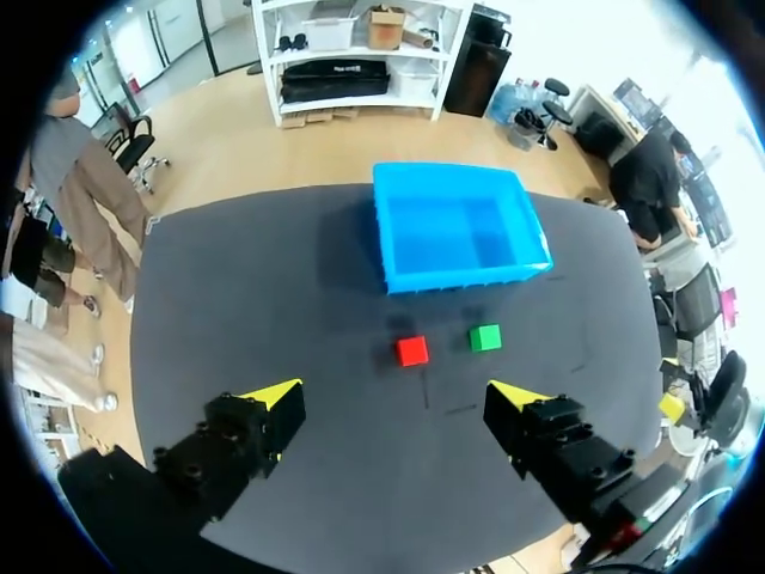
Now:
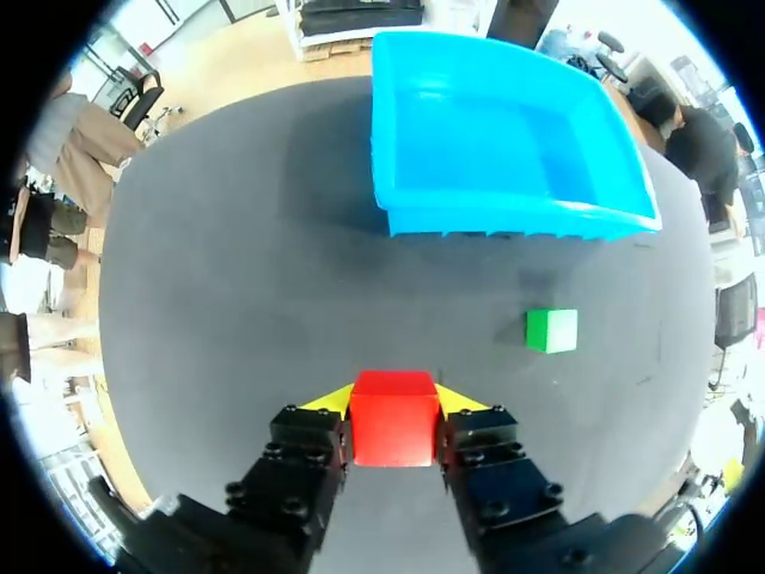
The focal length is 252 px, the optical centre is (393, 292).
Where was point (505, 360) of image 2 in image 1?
[458, 360]
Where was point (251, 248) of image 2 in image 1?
[299, 302]
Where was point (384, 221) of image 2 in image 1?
[382, 286]
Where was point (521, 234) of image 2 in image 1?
[461, 287]
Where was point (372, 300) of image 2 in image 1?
[378, 331]
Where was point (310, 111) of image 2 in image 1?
[327, 210]
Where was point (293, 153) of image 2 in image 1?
[321, 241]
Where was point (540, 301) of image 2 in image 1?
[477, 324]
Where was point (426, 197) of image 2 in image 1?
[408, 276]
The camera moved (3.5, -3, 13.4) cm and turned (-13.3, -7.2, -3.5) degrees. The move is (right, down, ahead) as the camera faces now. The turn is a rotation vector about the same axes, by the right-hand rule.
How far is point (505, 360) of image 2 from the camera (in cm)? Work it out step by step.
Match in image 1: (458, 360)
Lens distortion: too large to triangulate
Depth ≈ 17.2 cm
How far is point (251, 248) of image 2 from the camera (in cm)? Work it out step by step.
Match in image 1: (299, 302)
Lens distortion: too large to triangulate
Depth ≈ 17.6 cm
